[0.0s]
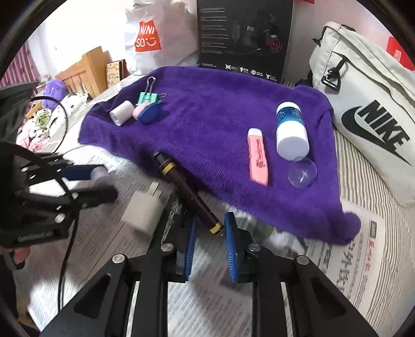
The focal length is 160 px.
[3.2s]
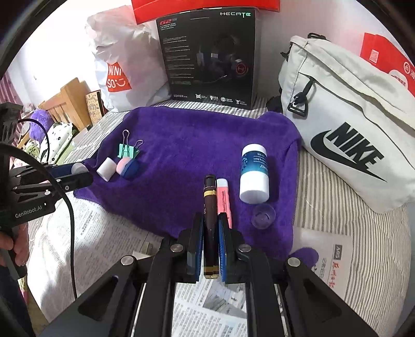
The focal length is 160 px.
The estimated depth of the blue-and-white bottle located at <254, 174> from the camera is 7.1 inches.
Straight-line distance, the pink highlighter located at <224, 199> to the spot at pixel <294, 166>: 4.1 inches.
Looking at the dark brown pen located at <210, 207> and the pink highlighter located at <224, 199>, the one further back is the pink highlighter.
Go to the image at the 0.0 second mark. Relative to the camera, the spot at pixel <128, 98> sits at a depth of 9.0 inches.
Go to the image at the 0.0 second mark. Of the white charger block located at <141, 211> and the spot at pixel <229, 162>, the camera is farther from the spot at pixel <229, 162>.
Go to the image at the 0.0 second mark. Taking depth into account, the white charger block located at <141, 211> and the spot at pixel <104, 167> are 3.3 inches apart.
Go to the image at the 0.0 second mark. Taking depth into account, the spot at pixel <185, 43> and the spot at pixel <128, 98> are 8.2 inches apart.
